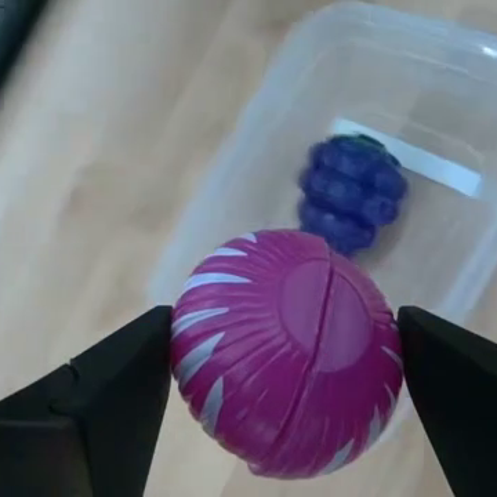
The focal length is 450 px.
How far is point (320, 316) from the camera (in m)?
0.091
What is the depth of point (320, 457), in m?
0.088
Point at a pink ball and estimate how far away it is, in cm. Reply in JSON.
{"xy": [289, 366], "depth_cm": 8.6}
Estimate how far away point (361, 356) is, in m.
0.090
